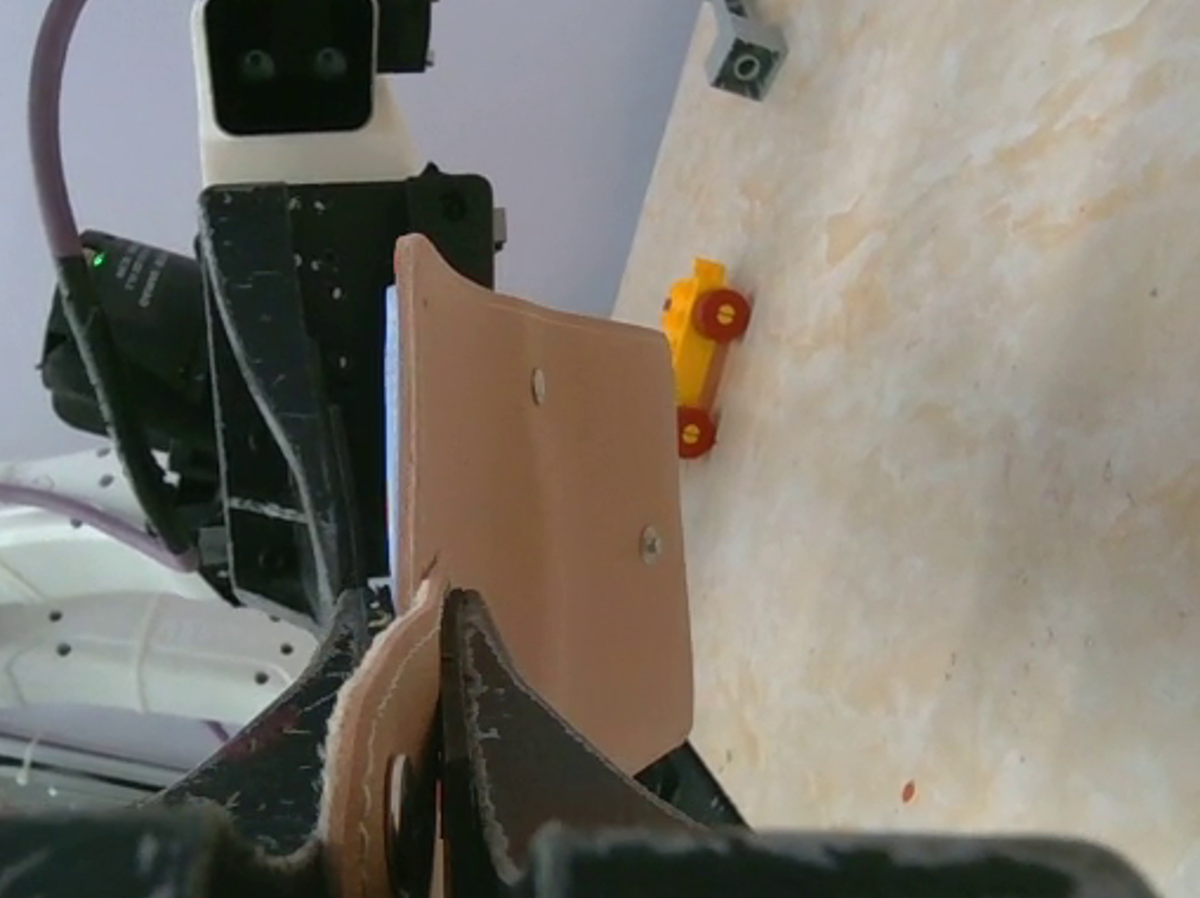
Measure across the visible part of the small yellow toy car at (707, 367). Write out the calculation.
Real size: about 10.3 cm
Endpoints: (707, 260), (707, 453)
Apparent size = 453 - 260 = 193 px
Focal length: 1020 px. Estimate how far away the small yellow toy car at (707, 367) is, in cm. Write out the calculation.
Distance = focal length * real size / apparent size = 1020 * 10.3 / 193 = 54.4 cm
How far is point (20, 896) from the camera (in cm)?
3.2
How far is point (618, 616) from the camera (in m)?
0.201
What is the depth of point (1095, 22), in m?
0.320
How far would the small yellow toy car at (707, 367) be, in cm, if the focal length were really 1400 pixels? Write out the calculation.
Distance = focal length * real size / apparent size = 1400 * 10.3 / 193 = 74.7 cm
